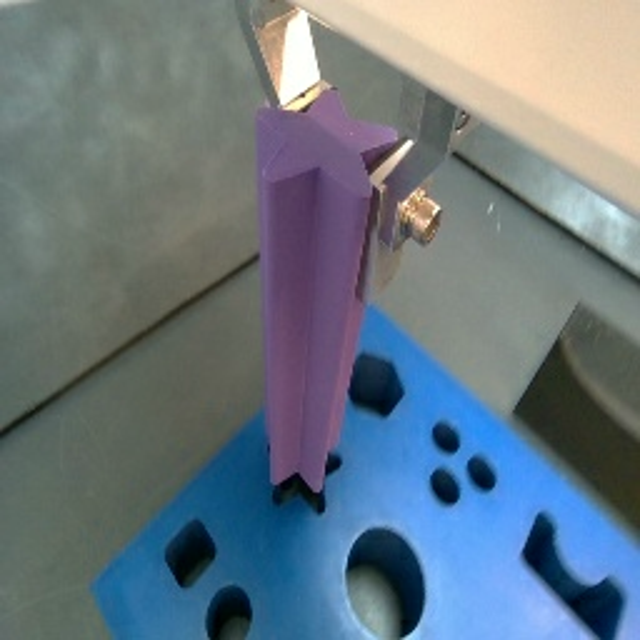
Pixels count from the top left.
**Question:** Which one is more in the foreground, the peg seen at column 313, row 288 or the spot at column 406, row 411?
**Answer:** peg seen at column 313, row 288

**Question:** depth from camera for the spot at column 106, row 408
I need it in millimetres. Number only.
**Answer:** 301

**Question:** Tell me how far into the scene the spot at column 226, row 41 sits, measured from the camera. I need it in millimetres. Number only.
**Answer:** 373

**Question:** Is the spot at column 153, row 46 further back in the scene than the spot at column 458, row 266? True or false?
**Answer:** false

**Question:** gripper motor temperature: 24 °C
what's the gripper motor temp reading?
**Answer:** 24 °C

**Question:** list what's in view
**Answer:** gripper jaws, purple star peg, blue board with holes, grey metallic surfaces

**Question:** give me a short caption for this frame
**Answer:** Gripper holding a star peg over a blue hole board

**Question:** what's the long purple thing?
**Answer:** a star-shaped peg

